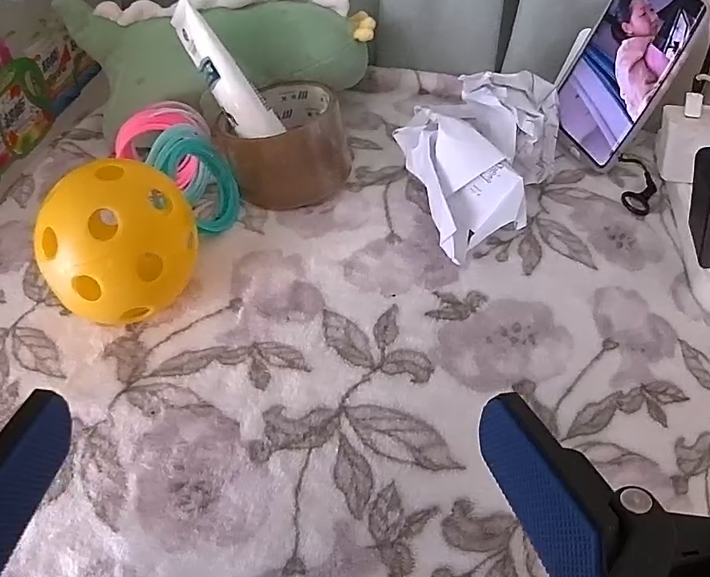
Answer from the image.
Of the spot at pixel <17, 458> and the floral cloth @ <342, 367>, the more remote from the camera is the floral cloth @ <342, 367>.
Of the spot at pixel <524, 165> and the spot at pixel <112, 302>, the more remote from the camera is the spot at pixel <524, 165>.
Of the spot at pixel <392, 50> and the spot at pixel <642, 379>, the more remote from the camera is the spot at pixel <392, 50>.
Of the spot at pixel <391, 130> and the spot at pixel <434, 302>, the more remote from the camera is the spot at pixel <391, 130>.
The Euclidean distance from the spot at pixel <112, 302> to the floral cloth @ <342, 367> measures 12 centimetres.
